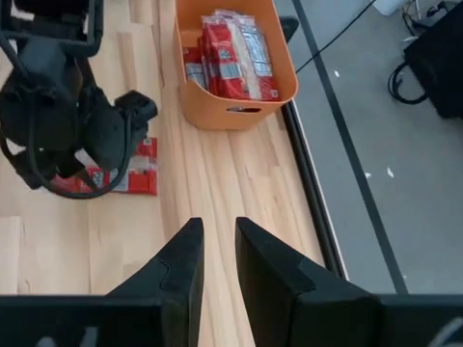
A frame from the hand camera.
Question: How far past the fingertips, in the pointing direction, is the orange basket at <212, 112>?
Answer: 42.8 cm

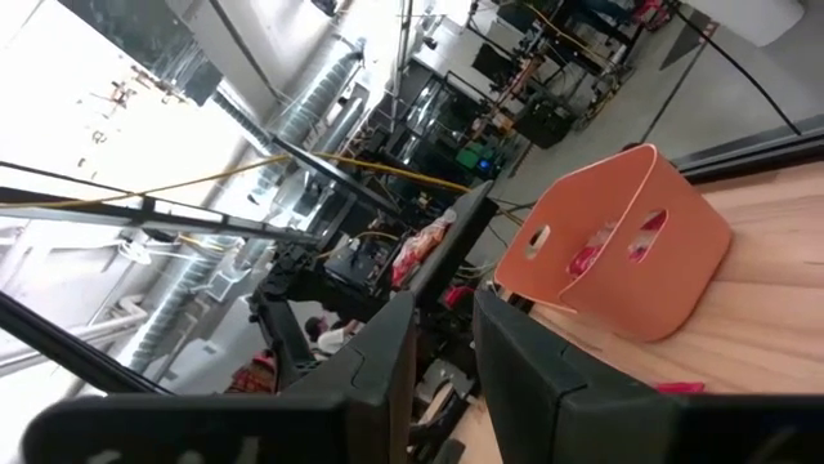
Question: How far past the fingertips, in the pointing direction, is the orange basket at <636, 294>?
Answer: 25.1 cm

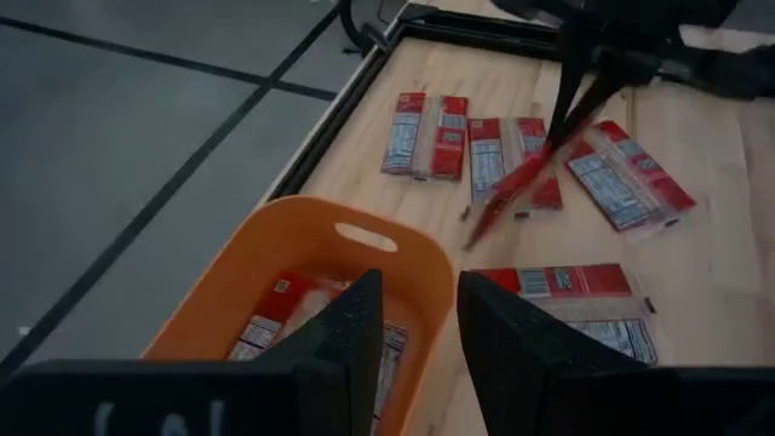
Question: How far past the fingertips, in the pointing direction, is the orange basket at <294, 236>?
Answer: 24.7 cm

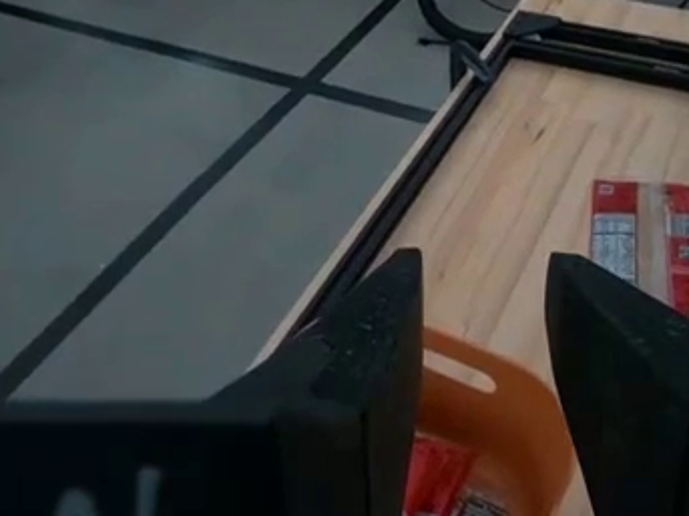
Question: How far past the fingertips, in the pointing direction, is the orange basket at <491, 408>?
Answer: 24.2 cm

